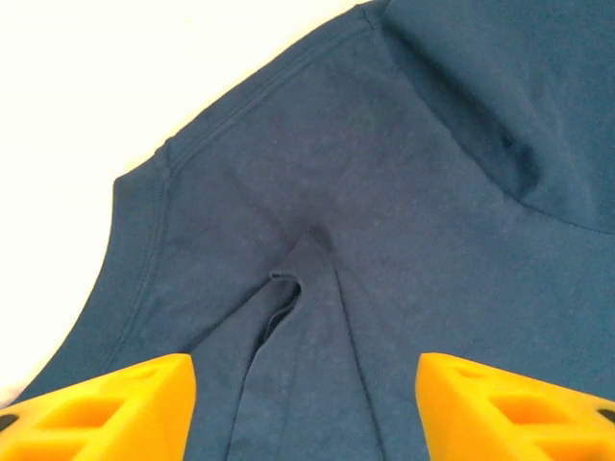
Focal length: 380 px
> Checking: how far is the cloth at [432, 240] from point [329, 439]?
Best guess: 12 cm.
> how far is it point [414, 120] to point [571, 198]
Just about 10 cm.
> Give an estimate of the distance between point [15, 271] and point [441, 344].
Just about 22 cm.
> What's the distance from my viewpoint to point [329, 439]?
Around 20 cm.
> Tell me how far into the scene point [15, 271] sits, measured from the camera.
Estimated at 19 cm.
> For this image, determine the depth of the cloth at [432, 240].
Roughly 20 cm from the viewpoint.
